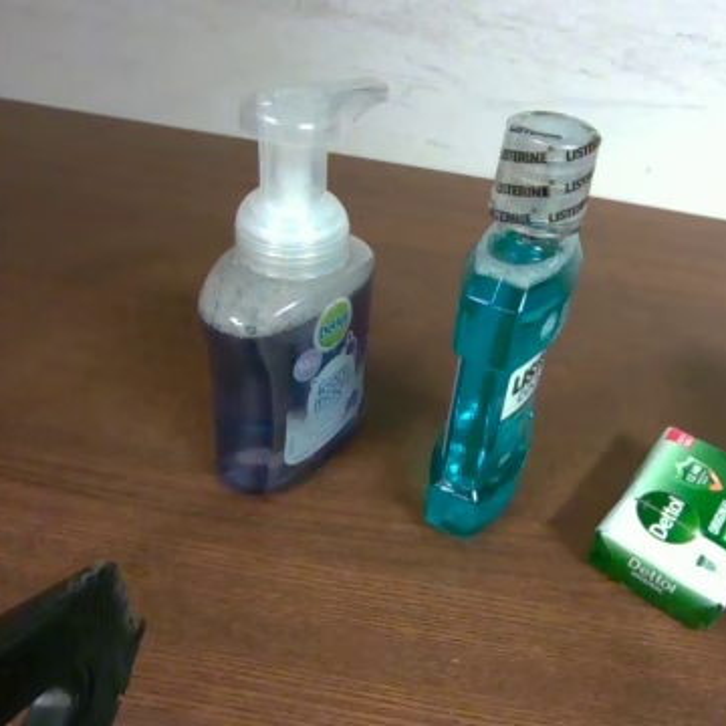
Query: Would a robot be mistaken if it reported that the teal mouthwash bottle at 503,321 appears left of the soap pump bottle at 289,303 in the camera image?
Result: Yes.
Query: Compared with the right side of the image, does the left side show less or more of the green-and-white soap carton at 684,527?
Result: Less.
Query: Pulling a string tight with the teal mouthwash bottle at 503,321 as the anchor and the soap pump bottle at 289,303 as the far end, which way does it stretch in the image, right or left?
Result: Left.
